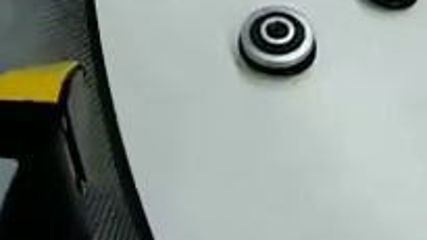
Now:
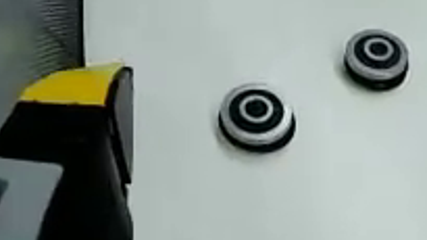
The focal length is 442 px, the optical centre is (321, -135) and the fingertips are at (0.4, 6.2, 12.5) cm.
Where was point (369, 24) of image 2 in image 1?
out of view
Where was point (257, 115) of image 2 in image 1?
[278, 37]
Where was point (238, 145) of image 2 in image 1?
[259, 68]
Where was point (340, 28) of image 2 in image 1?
out of view
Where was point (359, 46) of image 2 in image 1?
out of view
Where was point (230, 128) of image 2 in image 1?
[250, 51]
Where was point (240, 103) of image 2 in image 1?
[261, 25]
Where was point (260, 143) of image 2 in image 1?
[282, 65]
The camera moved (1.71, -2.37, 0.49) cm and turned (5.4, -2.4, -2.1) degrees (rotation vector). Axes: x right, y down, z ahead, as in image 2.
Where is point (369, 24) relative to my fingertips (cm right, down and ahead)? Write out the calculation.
Same point in image 1: out of view, so can't triangulate
Depth by eye ≈ 31.5 cm
Right of the camera ≈ 3.6 cm
Down from the camera ≈ 11.8 cm
From the fingertips = (right, down, depth) - fingertips = (3.6, 11.8, 31.5) - (0.4, 6.2, 12.5) = (3.2, 5.6, 19.0) cm
Between the fingers? no
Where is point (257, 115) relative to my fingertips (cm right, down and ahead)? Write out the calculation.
Same point in image 1: (278, 37)
Lens distortion: too large to triangulate
Depth by eye ≈ 21.6 cm
Right of the camera ≈ -3.6 cm
Down from the camera ≈ 13.9 cm
From the fingertips = (right, down, depth) - fingertips = (-3.6, 13.9, 21.6) - (0.4, 6.2, 12.5) = (-4.0, 7.7, 9.1) cm
Between the fingers? no
